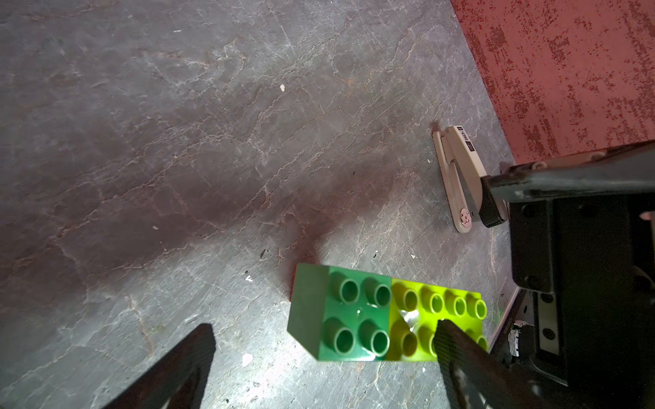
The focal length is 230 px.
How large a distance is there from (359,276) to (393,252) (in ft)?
0.673

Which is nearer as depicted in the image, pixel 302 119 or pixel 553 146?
pixel 302 119

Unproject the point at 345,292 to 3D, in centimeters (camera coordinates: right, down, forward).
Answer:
(0.8, 3.3, 9.1)

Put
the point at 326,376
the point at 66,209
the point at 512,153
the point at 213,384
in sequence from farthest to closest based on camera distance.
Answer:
the point at 512,153 > the point at 326,376 > the point at 213,384 > the point at 66,209

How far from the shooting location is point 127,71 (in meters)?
0.179

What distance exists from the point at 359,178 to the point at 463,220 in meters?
0.197

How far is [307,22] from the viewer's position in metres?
0.276

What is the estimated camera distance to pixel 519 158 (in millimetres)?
526

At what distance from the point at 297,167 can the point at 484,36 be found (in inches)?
20.80

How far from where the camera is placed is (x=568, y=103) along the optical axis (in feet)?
1.436

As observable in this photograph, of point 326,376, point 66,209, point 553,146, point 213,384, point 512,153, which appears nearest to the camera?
point 66,209

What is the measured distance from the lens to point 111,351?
0.494 feet

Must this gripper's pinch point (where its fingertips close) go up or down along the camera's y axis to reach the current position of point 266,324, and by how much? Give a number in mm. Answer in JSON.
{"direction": "down", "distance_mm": 49}

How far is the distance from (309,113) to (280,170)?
0.074 metres

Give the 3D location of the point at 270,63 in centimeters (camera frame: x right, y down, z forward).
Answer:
(-5.7, -13.8, 24.2)

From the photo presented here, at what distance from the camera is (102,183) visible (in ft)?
0.530

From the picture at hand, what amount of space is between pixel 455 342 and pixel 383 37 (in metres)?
0.382

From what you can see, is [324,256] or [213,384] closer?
[213,384]

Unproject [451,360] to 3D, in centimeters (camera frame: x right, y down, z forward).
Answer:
(4.6, 5.4, 8.4)

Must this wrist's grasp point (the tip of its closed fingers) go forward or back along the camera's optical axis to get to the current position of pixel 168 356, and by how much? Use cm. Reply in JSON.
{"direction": "back", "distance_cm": 2.1}

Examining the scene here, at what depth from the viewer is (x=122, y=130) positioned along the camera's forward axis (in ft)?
0.564

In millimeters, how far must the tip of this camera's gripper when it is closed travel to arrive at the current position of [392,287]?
34

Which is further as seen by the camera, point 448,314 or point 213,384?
point 213,384

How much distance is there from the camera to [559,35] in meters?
0.410

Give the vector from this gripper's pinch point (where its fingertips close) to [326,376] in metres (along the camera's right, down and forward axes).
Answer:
(0.002, 0.105, 0.124)

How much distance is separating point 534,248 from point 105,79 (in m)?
0.314

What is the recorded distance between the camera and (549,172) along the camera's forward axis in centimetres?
9.2
